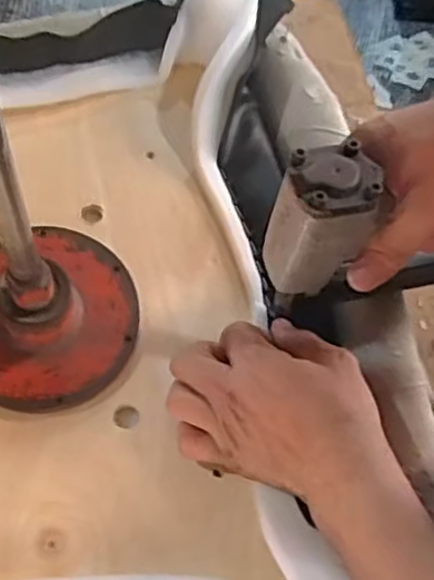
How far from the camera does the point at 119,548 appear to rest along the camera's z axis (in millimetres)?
439

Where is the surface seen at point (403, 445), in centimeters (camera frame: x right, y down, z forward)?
(12.3, 10.6, 46.7)

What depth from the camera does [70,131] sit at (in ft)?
1.906

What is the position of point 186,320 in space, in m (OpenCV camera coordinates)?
(-0.024, 0.024, 0.507)

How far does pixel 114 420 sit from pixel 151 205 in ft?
0.591

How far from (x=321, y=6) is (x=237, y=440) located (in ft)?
1.543

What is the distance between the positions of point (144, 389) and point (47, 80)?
0.954ft

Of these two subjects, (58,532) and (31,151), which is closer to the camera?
(58,532)

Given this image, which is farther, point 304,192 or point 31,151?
point 31,151

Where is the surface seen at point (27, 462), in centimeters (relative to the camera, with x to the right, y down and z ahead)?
(-13.4, 12.2, 45.3)

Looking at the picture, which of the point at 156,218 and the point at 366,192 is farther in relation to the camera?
the point at 156,218

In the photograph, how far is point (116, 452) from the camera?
46.5 centimetres

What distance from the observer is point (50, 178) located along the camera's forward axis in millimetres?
550

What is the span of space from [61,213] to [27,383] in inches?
5.77

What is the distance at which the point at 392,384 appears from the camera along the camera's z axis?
0.485 m

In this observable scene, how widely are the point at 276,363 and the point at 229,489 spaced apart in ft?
0.331

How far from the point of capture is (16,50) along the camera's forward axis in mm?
589

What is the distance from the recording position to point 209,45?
60.8 centimetres

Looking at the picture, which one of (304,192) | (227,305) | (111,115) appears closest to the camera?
(304,192)

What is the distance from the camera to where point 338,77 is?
2.241 ft

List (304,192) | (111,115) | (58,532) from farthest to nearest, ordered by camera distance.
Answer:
(111,115) → (58,532) → (304,192)

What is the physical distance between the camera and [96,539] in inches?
17.29

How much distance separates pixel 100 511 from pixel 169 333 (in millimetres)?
139
